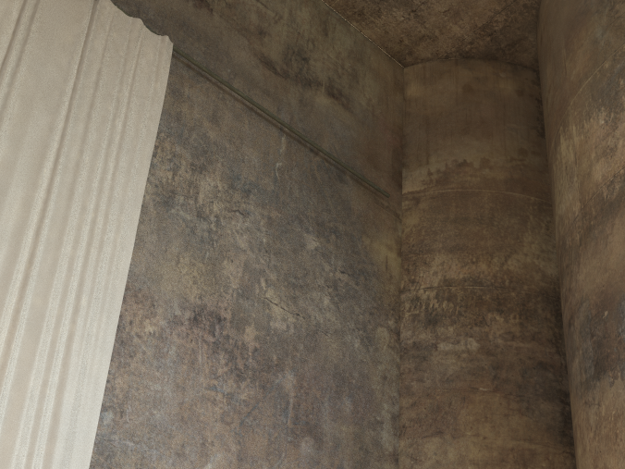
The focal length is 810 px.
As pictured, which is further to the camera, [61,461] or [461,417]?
[461,417]

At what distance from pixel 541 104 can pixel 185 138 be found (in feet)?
20.1

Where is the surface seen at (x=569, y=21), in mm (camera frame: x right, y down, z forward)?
(3192, -2585, 10984)

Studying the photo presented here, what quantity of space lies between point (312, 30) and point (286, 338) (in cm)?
496

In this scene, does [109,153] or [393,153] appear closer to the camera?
[109,153]

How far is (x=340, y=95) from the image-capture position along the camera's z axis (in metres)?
11.8

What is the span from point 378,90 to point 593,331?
5.49m

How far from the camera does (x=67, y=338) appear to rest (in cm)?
692

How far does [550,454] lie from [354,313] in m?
2.85

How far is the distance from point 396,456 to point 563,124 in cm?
453

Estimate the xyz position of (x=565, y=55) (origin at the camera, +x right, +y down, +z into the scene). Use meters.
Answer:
(3.13, -2.16, 10.88)

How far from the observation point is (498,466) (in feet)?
30.0

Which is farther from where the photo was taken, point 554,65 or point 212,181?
point 554,65

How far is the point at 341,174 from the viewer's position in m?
11.1

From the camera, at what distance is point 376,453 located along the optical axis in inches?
362

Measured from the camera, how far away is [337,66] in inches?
476

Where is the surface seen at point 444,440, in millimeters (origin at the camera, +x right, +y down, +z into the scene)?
(1560, 2407, 9400)

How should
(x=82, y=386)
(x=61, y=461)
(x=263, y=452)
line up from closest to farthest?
1. (x=61, y=461)
2. (x=82, y=386)
3. (x=263, y=452)

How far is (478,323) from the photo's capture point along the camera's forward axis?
1034 cm

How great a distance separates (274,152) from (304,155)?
1.78 feet

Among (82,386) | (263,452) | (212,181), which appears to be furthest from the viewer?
(212,181)

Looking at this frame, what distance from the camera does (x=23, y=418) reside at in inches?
246

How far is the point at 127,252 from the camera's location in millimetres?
7799
